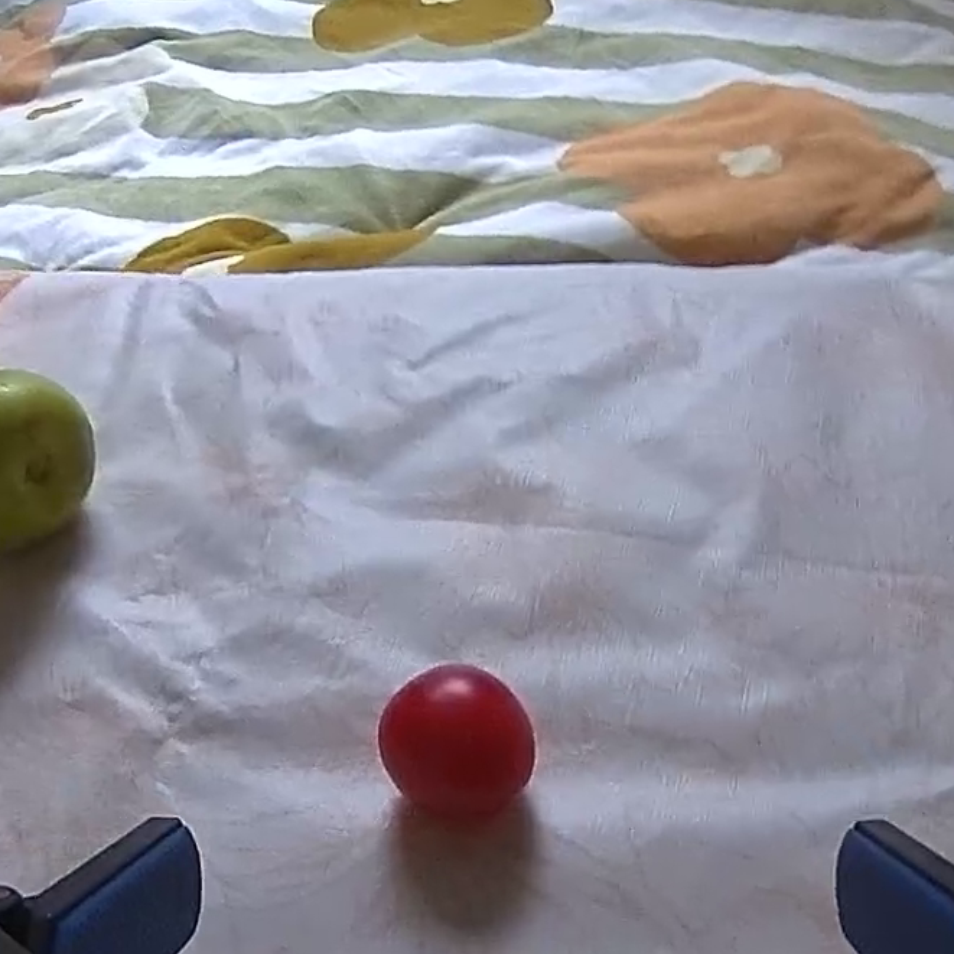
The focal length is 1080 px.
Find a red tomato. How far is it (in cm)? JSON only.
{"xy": [452, 735], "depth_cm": 21.6}
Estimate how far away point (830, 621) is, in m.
0.25
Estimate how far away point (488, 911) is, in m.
0.21
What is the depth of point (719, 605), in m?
0.26
